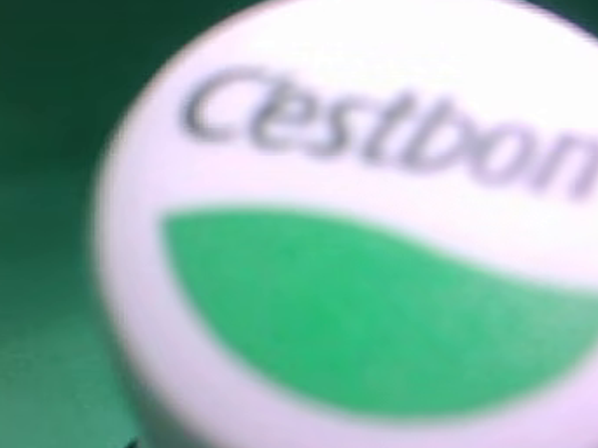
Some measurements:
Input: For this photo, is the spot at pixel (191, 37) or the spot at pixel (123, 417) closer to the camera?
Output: spot at pixel (123, 417)
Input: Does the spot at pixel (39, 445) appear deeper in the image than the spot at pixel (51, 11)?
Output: nope
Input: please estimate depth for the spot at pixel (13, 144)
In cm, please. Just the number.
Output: 39.4
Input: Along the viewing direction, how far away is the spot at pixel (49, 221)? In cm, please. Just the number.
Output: 38.0
